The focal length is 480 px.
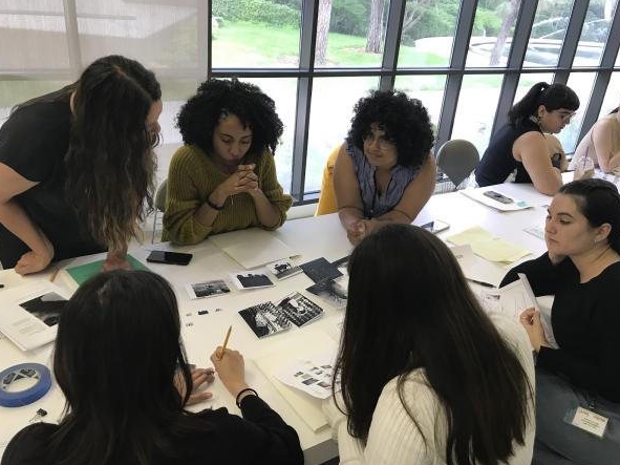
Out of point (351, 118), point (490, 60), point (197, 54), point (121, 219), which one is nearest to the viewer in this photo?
point (121, 219)

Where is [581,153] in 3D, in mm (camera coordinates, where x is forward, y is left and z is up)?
(3754, -2105, 609)

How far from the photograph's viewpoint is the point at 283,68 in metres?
3.61

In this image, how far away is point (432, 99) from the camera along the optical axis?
4.64 meters

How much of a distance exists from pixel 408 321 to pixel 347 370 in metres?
0.20

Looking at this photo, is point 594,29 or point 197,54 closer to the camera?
point 197,54

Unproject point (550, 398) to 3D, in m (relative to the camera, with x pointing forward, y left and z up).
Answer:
(1.52, -0.75, -0.52)

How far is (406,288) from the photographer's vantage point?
3.05 ft

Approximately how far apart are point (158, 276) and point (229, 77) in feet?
8.83

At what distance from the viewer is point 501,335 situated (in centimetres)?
104

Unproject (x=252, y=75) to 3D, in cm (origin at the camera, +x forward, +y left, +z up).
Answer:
(347, 41, 113)

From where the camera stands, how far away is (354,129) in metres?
2.36

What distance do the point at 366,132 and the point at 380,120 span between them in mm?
104

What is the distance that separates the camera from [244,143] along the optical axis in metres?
2.02

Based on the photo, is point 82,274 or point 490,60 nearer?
point 82,274

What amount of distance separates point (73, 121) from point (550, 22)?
17.0 feet

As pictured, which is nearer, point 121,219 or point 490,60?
point 121,219

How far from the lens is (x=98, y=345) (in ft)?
2.67

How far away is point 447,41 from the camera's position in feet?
14.6

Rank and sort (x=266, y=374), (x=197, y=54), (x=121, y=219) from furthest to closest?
(x=197, y=54)
(x=121, y=219)
(x=266, y=374)

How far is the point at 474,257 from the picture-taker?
218 centimetres

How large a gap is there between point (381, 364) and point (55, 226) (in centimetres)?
133

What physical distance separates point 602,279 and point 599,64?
549cm
